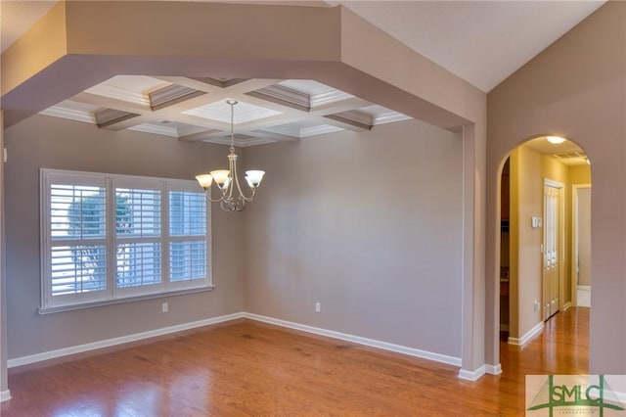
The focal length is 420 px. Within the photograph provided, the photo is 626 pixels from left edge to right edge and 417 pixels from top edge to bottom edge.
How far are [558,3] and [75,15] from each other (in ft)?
11.2

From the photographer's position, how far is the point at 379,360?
4.62 meters

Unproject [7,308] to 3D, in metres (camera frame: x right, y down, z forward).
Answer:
(-3.16, 1.04, 4.34)

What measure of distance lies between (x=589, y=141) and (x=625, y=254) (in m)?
0.99

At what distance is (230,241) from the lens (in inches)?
257

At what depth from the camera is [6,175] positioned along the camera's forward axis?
436 centimetres

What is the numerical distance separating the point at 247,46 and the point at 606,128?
120 inches

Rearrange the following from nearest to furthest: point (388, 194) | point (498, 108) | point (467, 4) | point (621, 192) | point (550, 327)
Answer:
point (467, 4)
point (621, 192)
point (498, 108)
point (388, 194)
point (550, 327)

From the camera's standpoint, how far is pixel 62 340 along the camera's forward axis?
4.72 meters

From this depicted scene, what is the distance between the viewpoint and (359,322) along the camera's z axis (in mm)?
5301

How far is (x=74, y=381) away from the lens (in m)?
4.02

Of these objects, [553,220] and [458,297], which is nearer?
[458,297]

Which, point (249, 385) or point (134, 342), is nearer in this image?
point (249, 385)

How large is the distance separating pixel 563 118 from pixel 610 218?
0.96 m

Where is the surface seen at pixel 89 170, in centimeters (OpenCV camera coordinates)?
(-264, -44, 496)

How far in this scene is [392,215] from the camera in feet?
16.4

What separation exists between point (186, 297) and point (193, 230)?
938mm

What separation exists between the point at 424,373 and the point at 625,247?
6.97 ft

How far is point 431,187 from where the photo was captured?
469 cm

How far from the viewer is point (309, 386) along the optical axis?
155 inches

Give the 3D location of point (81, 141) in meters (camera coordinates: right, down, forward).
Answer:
(-2.71, -0.79, 4.93)

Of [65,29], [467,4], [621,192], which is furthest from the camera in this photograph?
[621,192]

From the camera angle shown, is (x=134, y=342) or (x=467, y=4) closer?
(x=467, y=4)
